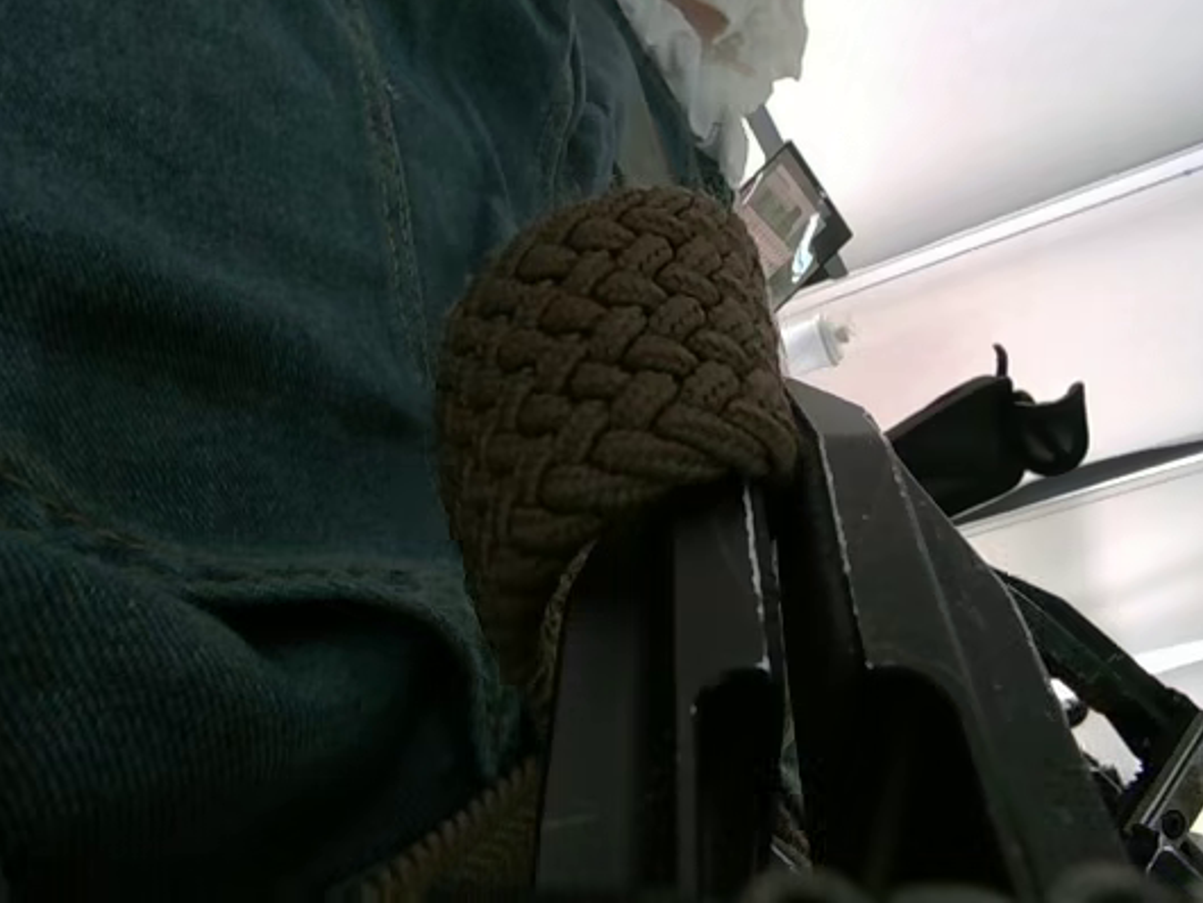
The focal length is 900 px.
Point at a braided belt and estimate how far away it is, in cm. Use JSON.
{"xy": [616, 384], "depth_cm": 7.4}
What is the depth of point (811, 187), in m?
1.029
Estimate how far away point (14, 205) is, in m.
0.115
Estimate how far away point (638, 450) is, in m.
0.071
